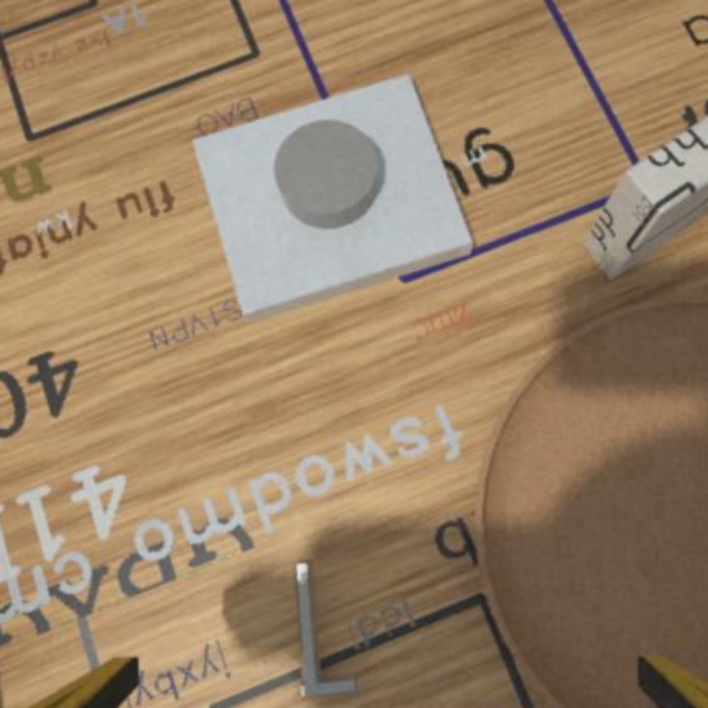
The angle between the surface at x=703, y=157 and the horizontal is 0 degrees.
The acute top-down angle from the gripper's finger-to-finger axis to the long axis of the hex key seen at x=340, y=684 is 84 degrees.
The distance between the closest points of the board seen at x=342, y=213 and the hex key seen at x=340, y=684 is 7.5 cm.
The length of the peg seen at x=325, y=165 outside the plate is 0.9 cm.
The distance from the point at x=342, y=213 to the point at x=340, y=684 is 13.4 cm.
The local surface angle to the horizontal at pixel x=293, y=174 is 0 degrees.
